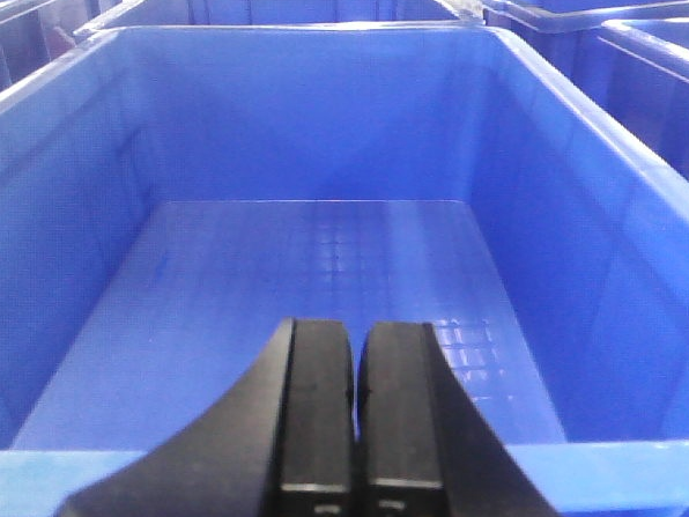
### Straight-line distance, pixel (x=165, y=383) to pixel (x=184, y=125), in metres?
0.243 m

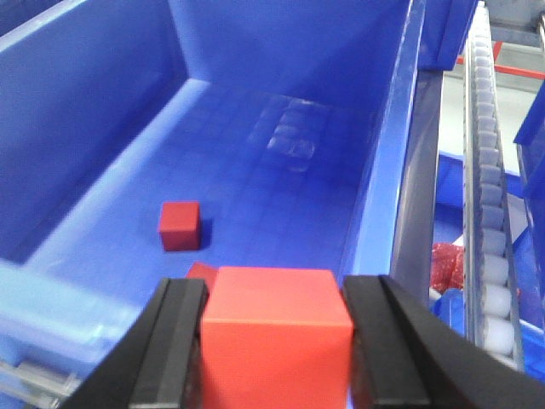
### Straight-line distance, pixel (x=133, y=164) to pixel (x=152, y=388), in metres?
0.471 m

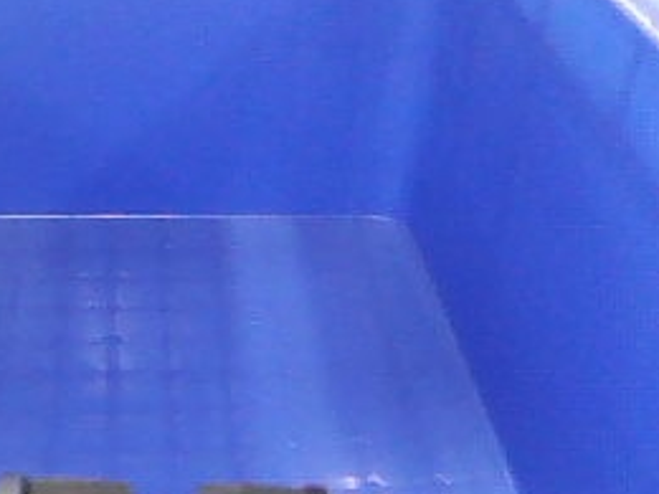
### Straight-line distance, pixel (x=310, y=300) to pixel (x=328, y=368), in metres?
0.043 m

